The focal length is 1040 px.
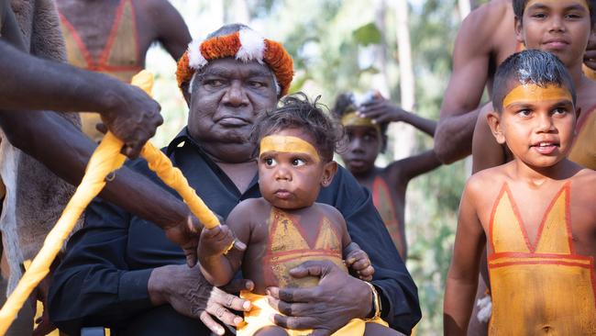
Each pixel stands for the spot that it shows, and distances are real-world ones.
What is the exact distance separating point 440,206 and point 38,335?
18.9 m

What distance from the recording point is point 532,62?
13.1 feet

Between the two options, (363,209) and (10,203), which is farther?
(363,209)

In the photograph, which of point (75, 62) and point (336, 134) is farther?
point (75, 62)

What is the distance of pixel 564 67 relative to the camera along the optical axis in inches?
159

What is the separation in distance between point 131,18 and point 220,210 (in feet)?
8.33

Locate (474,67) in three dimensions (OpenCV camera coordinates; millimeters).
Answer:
(912, -519, 5359)

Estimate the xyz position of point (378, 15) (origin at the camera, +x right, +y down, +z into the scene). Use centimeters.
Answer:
(171, -326, 2217)

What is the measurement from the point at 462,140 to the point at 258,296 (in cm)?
181

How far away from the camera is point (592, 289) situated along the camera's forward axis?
12.7ft

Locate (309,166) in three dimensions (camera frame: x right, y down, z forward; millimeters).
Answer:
(44, -5, 3959)

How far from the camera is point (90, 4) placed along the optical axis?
648 centimetres

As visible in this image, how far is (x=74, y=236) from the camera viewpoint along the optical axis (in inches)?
175

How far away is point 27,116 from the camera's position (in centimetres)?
383

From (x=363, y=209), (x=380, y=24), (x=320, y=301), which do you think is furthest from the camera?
(x=380, y=24)

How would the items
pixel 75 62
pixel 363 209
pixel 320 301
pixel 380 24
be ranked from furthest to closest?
pixel 380 24, pixel 75 62, pixel 363 209, pixel 320 301

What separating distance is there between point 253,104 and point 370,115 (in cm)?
331

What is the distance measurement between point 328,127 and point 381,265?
692 millimetres

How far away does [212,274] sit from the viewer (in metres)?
3.79

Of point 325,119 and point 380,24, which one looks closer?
point 325,119

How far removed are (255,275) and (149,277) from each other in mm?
499

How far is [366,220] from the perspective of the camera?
14.7 ft

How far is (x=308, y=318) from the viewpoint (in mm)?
3781
